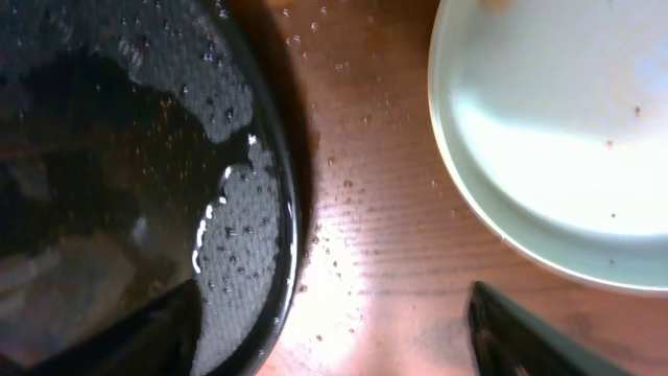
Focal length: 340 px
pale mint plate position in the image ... (x=564, y=137)
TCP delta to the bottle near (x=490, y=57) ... not found
